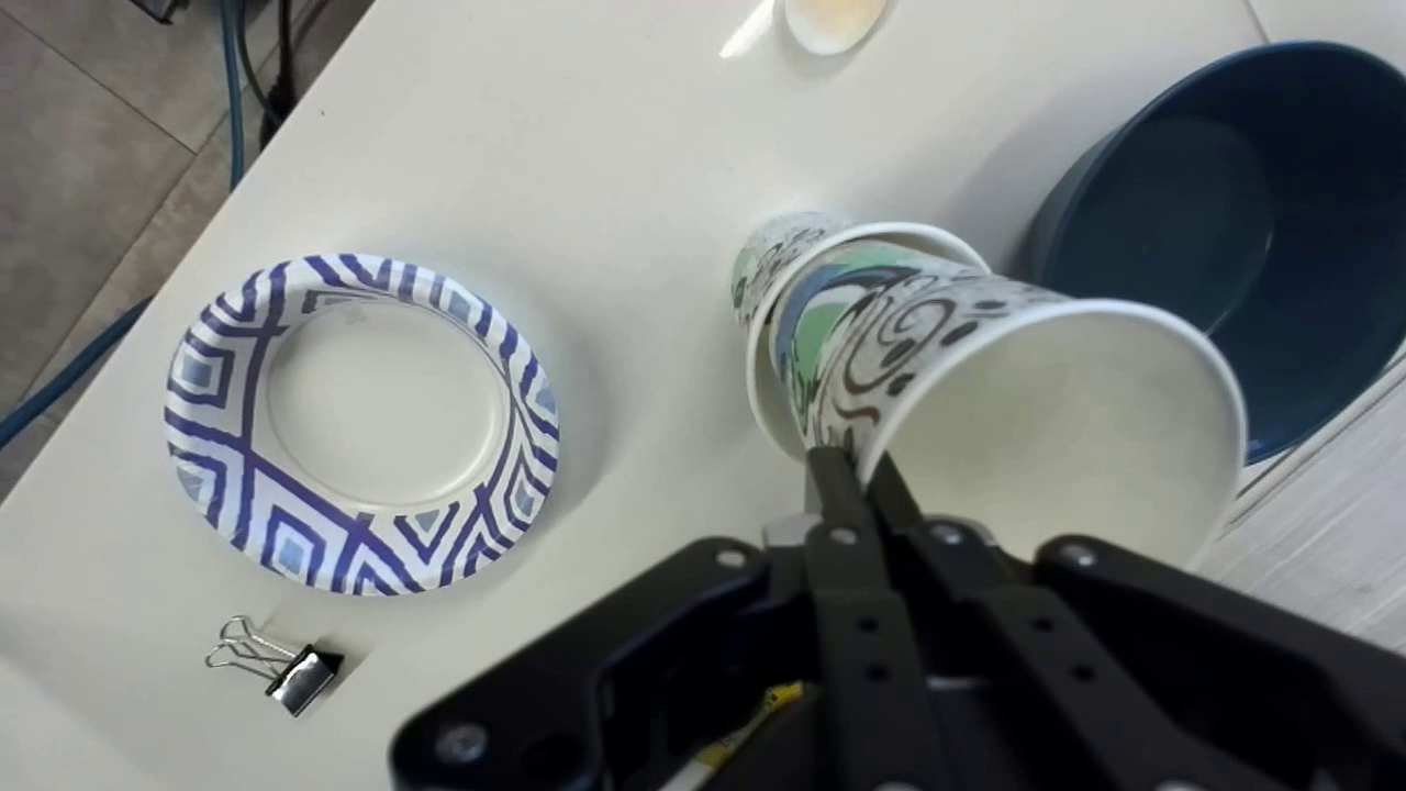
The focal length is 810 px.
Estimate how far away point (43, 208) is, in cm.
107.3
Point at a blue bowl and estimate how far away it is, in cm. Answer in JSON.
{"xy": [1223, 218], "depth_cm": 38.2}
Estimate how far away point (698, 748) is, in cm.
11.5
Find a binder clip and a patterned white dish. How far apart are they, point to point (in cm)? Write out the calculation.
Binder clip: at (300, 671), depth ≈ 38.8 cm
Patterned white dish: at (378, 545), depth ≈ 35.9 cm
Offset across the image ≈ 8.2 cm
Depth offset = 38.8 - 35.9 = 2.9 cm
Straight-line distance = √(offset across the image² + depth offset²) = √(8.2² + 2.9²) = 8.7 cm
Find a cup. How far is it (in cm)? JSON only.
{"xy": [1047, 404], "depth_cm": 19.8}
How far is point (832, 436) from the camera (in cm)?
17.6
